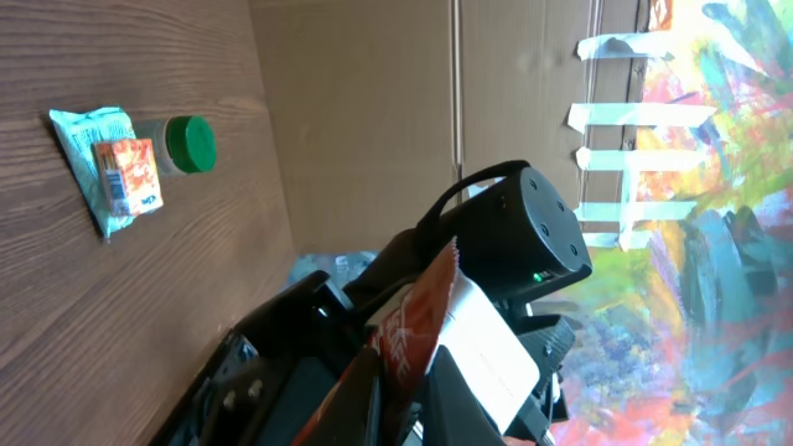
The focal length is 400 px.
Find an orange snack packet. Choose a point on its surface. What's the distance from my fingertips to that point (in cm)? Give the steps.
Where the fingertips would meet: pixel (393, 366), depth ≈ 9.5 cm
Orange snack packet: pixel (125, 156), depth ≈ 39.5 cm
Ahead = object depth - fingertip depth = 39.5 - 9.5 = 30.0 cm
Right of the fingertips ≈ -26.8 cm
Down from the fingertips ≈ -10.0 cm
Straight-line distance = sqrt(ahead^2 + right^2 + down^2) = sqrt(30.0^2 + (-26.8)^2 + (-10.0)^2) = 41.5 cm
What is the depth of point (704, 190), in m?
1.008
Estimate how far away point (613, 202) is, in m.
1.018
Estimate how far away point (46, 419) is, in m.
0.341
